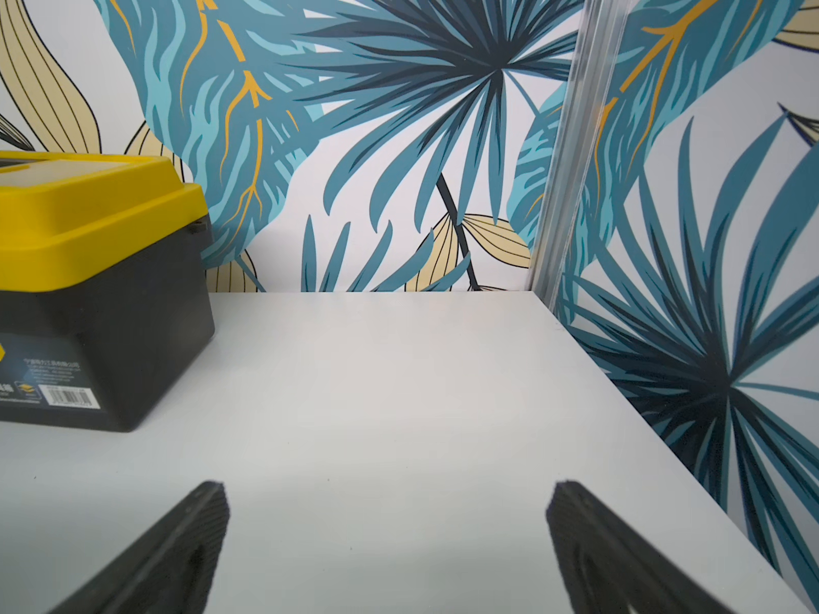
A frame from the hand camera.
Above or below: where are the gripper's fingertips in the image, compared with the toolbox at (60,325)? below
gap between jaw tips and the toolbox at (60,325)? 23.4 cm
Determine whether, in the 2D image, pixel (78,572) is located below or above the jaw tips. below
